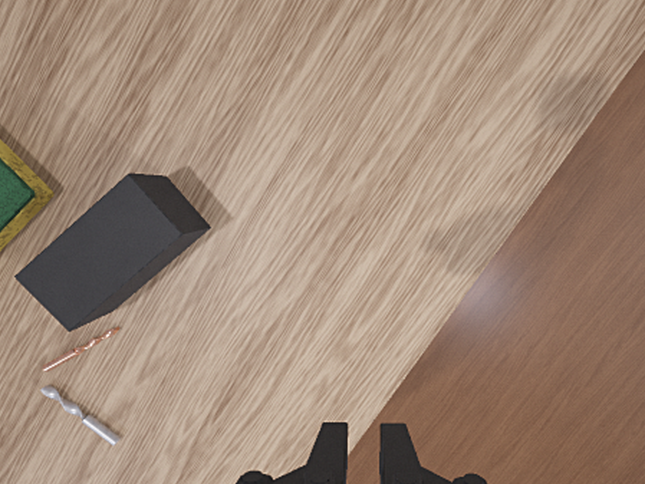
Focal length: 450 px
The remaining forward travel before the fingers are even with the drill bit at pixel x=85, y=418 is 196mm.
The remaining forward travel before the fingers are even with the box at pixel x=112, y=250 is 147mm.
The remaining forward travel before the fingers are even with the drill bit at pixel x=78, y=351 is 197mm.
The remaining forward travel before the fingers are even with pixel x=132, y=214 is 146mm.
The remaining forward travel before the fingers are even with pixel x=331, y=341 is 202mm.
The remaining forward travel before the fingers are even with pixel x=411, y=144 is 197mm.
